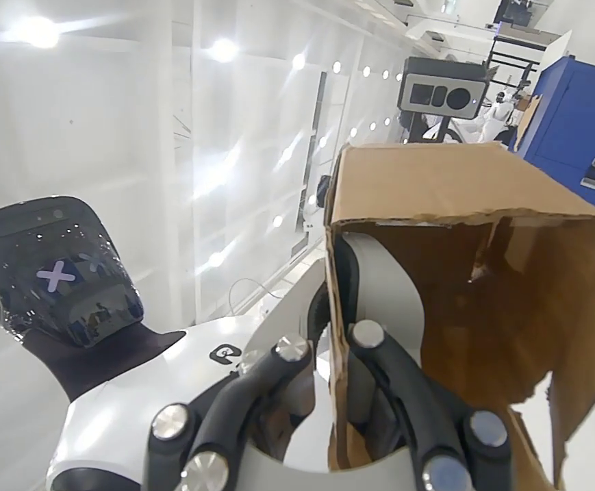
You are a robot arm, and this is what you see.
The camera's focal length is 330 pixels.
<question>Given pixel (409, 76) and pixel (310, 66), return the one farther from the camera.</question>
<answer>pixel (310, 66)</answer>
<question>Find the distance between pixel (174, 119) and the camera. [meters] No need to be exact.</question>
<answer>4.1</answer>
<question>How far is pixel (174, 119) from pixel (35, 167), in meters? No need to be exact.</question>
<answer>1.6</answer>
